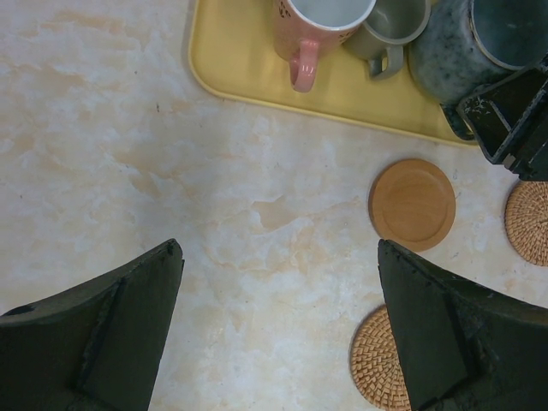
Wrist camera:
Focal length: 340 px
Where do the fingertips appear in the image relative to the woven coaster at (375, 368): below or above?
above
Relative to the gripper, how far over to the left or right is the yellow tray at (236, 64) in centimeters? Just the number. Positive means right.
-4.0
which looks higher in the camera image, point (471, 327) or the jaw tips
the jaw tips
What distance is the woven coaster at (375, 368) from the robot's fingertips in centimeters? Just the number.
23.2
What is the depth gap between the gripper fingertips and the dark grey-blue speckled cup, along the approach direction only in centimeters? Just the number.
16.5
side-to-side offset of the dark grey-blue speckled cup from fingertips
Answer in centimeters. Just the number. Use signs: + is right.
+14.0
